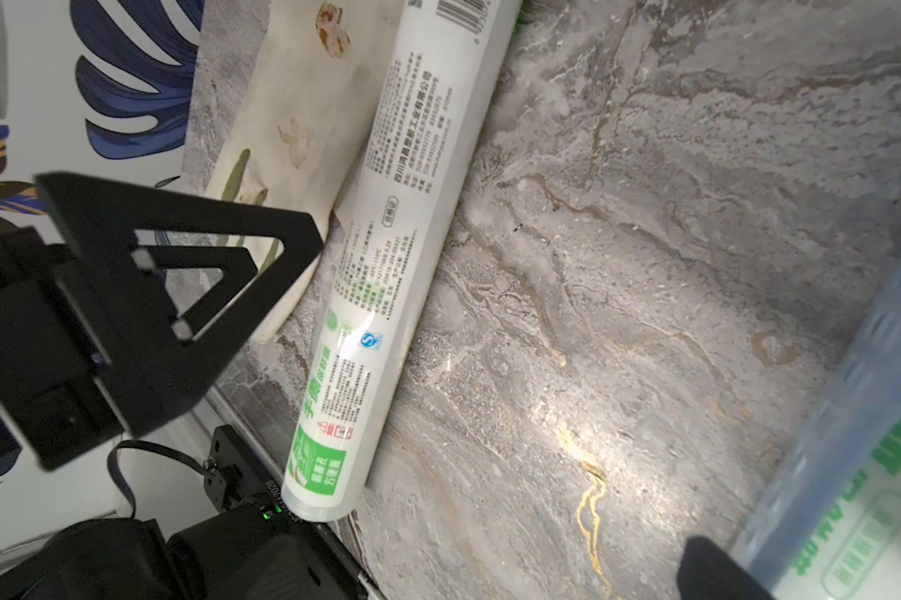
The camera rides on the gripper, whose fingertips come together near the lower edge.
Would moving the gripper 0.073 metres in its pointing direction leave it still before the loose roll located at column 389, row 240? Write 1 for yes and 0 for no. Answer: 1
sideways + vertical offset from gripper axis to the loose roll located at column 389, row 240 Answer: 2.1 inches to the left and 1.0 inches up
